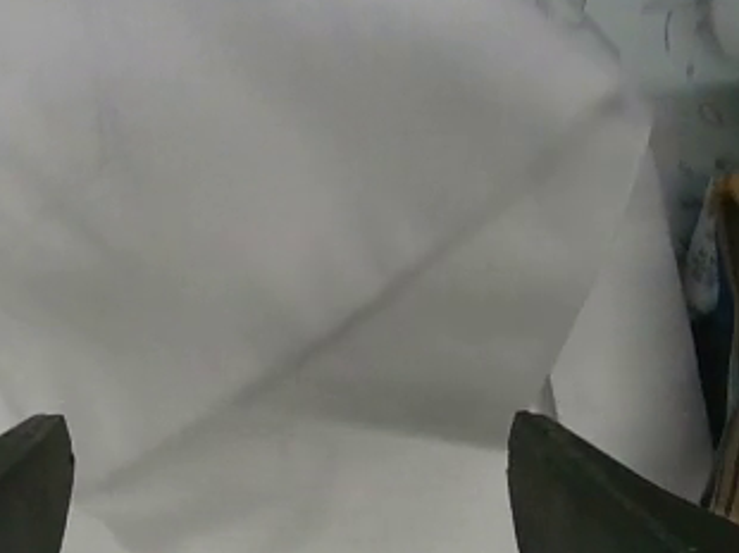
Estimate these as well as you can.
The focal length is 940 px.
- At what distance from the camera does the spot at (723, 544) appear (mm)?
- about 94 millimeters
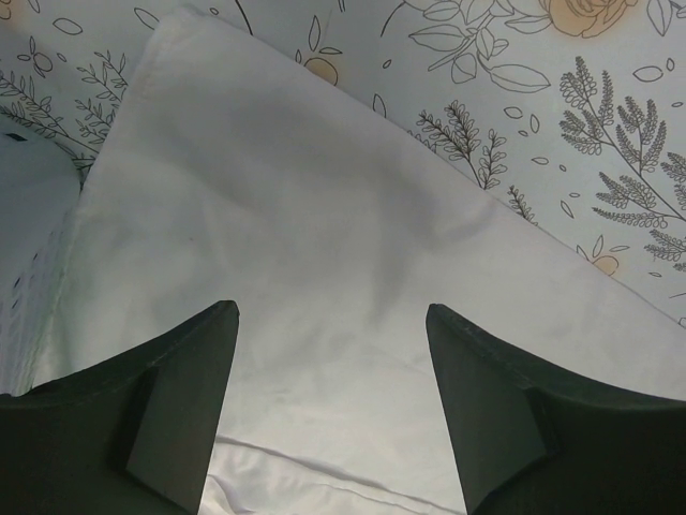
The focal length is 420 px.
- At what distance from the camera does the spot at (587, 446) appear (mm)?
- about 56 millimeters
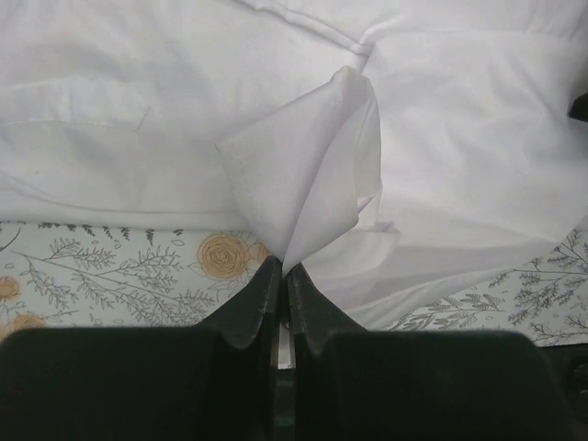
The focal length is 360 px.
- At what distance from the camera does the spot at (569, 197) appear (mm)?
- about 269 millimeters
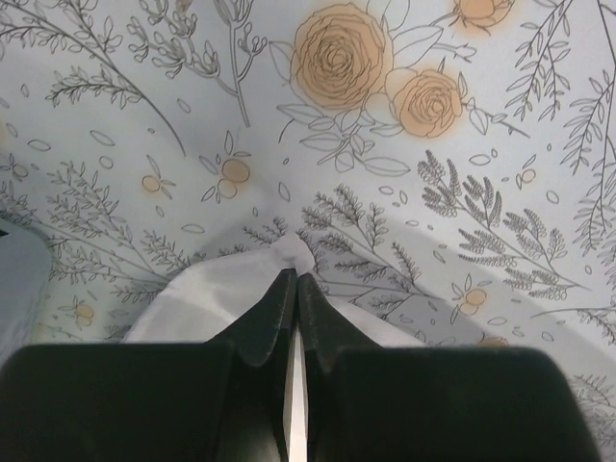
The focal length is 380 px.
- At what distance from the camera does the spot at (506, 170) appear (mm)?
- about 165 millimeters
